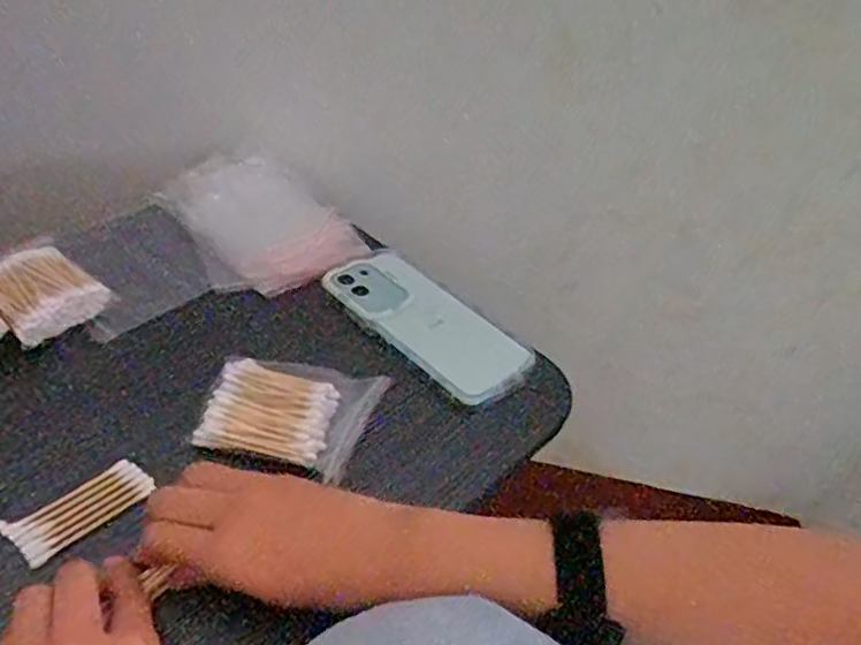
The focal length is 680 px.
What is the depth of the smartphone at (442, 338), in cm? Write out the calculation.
Edge pixels: (337, 266), (510, 389)
Physical span across the line of sight ≈ 16.1 cm
Span in pixels = sqrt((510 - 337)^2 + (389 - 266)^2) = 212 px
Depth = focal length * physical span / span in pixels = 680 * 16.1 / 212 = 51.6 cm
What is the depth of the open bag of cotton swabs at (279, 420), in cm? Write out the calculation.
Edge pixels: (211, 389), (363, 432)
Physical span across the line of sight ≈ 10.0 cm
Span in pixels = sqrt((363 - 211)^2 + (432 - 389)^2) = 158 px
Depth = focal length * physical span / span in pixels = 680 * 10.0 / 158 = 43.0 cm
